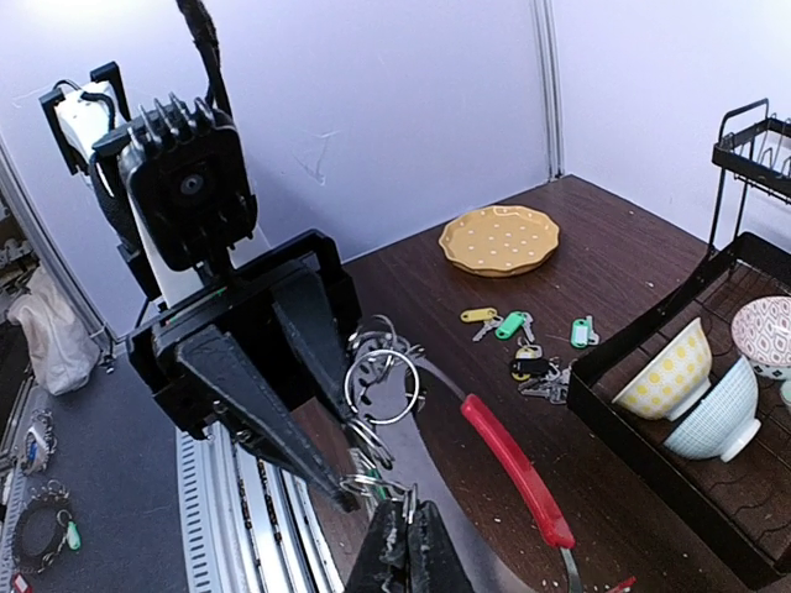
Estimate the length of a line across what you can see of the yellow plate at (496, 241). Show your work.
Actual size ≈ 19.4 cm
Opposite edges: (439, 241), (558, 241)
Size in pixels = 558 - 439 = 119 px
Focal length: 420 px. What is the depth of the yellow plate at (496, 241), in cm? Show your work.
Depth = focal length × actual size / size in pixels = 420 × 19.4 / 119 = 68.5 cm
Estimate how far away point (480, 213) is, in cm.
73.5
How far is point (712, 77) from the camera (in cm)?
44.2
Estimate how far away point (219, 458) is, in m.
0.447
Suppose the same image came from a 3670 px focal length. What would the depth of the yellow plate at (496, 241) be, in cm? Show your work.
Depth = focal length × actual size / size in pixels = 3670 × 19.4 / 119 = 598.3 cm
